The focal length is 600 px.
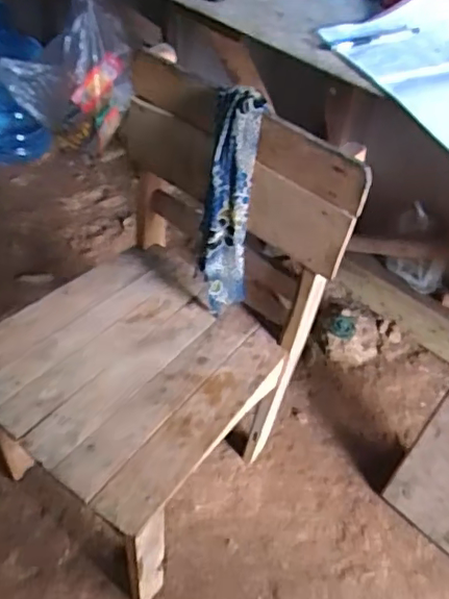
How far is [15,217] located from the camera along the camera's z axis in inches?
71.65

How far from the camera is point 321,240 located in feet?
2.64

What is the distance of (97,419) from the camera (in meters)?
0.89

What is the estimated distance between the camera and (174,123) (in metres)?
0.87

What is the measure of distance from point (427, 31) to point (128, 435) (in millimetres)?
727

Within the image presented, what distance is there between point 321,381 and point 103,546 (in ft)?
2.03

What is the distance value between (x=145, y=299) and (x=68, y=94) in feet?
1.45

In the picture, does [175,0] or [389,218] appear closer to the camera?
[175,0]

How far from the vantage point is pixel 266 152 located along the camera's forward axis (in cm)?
77.0

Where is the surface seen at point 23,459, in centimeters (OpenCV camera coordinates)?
(-39.0, 30.7, 119.9)

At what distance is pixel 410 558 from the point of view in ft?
3.95

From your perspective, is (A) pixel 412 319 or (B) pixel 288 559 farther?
(A) pixel 412 319

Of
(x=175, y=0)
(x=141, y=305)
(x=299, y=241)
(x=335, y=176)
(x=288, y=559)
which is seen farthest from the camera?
(x=288, y=559)

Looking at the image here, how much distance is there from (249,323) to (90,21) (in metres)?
0.66

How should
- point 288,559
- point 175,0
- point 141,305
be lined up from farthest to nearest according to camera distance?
point 288,559
point 141,305
point 175,0

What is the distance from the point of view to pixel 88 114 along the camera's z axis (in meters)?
1.20

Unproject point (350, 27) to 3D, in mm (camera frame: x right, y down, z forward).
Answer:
(186, -401, 852)

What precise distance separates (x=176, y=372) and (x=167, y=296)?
0.15 meters

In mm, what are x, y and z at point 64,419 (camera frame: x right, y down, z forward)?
(-233, 171, 891)

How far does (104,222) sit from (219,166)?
1.09 meters

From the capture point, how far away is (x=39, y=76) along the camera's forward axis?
3.594 ft

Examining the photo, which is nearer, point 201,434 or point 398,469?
point 201,434

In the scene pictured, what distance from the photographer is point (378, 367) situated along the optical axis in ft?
5.03
